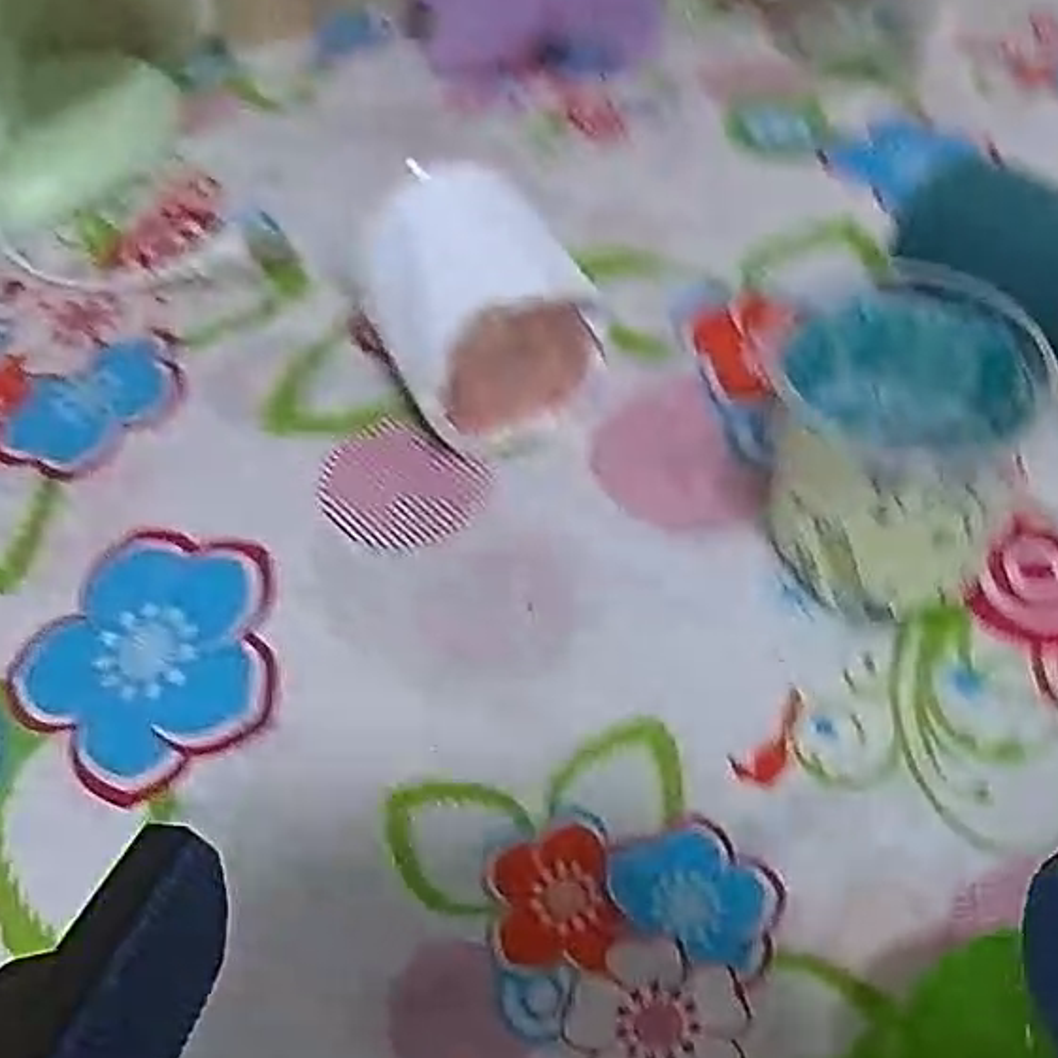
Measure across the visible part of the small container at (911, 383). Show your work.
True size ≈ 9.9 cm
Opposite edges: (831, 605), (956, 276)
Size in pixels = √((956 - 831)² + (605 - 276)²) = 352 px
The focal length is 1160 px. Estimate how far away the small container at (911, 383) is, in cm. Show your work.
Depth = focal length · true size / size in pixels = 1160 · 9.9 / 352 = 32.6 cm
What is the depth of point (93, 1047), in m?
0.081
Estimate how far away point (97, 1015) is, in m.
0.083
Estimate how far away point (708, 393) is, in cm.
38.5
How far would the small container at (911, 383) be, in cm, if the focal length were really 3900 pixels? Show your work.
Depth = focal length · true size / size in pixels = 3900 · 9.9 / 352 = 109.7 cm
